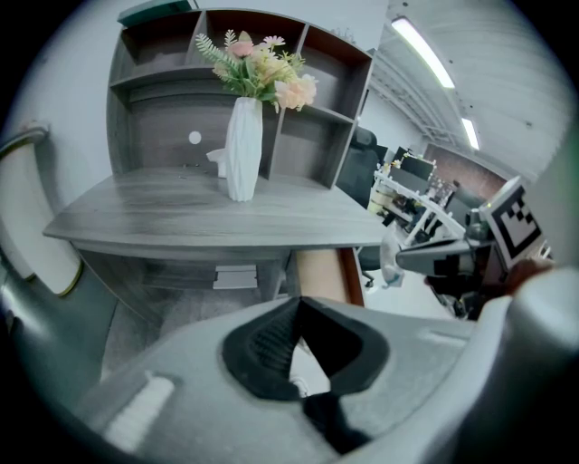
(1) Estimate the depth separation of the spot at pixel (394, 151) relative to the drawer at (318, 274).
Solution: 104.9 inches, approximately.
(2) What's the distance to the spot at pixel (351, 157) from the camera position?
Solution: It's 34.5 inches away.
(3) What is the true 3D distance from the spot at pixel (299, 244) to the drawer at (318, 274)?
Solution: approx 7.0 inches
